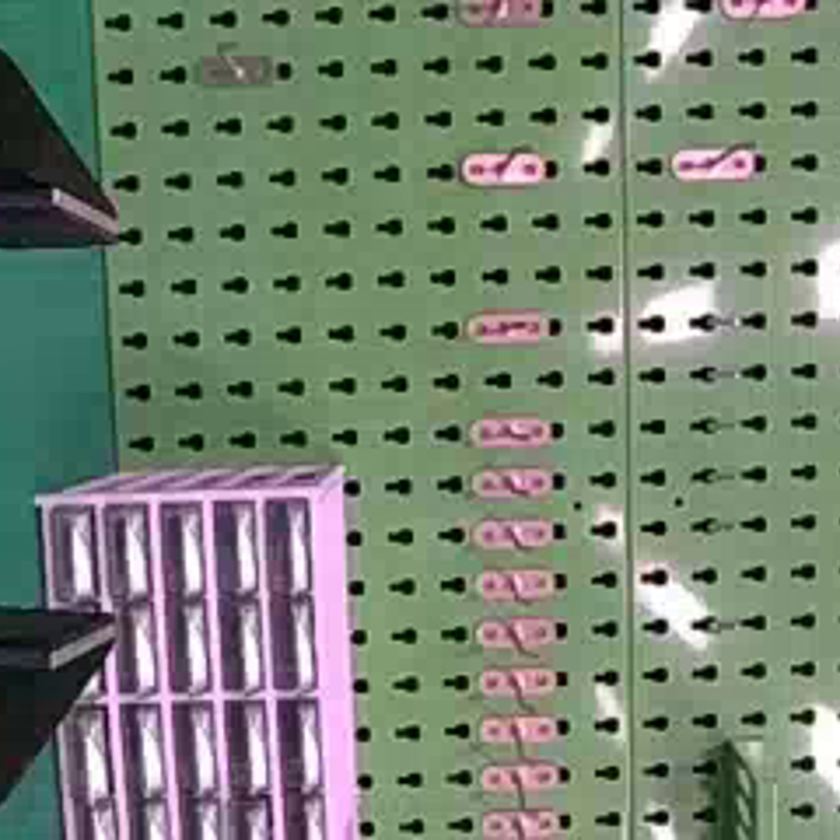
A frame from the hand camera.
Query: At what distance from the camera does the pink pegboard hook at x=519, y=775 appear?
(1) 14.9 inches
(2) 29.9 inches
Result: 2
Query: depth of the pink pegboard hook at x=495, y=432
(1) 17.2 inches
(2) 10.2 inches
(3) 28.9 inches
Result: 3
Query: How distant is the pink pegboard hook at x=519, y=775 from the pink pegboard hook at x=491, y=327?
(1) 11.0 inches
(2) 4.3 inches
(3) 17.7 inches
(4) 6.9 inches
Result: 3
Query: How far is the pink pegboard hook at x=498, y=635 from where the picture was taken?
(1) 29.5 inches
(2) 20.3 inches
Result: 1
